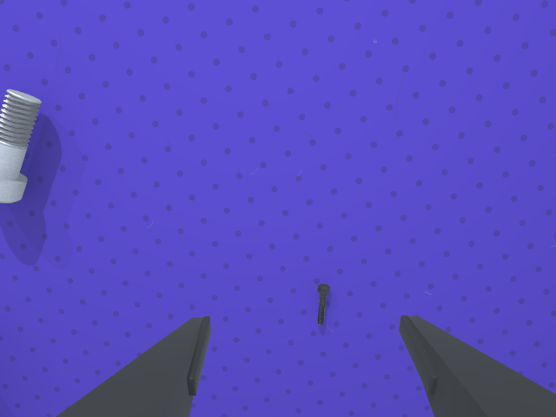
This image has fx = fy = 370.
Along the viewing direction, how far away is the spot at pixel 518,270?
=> 16.2 cm.
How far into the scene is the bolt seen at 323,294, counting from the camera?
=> 16.2 cm.
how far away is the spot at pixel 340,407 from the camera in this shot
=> 17.6 cm.
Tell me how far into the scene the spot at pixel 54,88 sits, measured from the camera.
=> 15.3 cm.
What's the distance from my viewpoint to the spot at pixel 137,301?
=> 16.9 cm.
